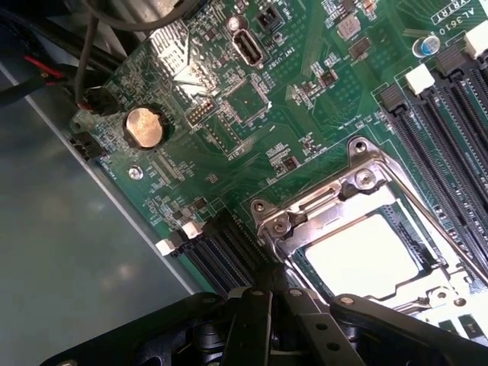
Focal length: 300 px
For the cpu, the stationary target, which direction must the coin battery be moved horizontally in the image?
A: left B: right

B

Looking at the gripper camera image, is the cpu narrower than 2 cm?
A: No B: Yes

A

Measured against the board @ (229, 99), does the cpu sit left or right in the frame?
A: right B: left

A

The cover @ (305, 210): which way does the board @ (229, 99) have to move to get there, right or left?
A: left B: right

B

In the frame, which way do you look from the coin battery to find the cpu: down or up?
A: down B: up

A

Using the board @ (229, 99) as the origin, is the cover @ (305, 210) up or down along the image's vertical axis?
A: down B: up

A

